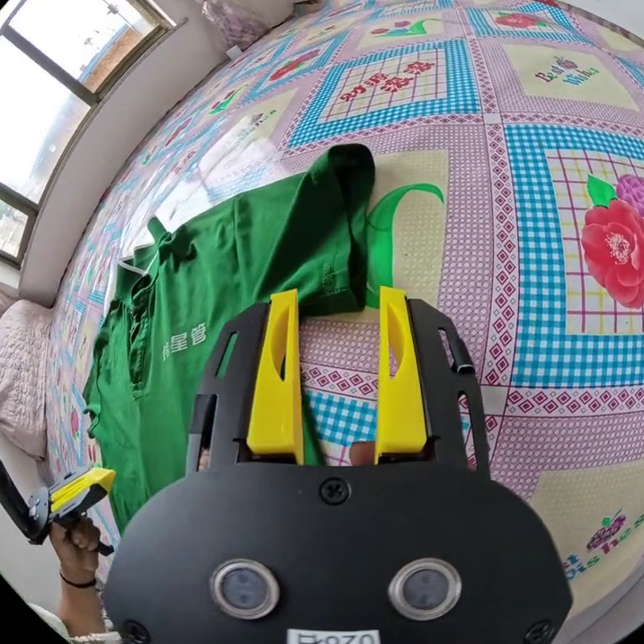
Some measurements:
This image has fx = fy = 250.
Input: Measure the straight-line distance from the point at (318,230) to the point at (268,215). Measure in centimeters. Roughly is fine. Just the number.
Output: 9
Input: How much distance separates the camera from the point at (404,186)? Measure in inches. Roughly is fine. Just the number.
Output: 8
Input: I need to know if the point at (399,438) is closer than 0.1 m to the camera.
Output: yes
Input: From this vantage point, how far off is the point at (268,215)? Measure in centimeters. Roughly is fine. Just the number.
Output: 28
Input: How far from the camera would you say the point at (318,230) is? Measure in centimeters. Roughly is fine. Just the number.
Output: 23
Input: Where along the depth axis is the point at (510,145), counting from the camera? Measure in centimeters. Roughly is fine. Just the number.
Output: 16
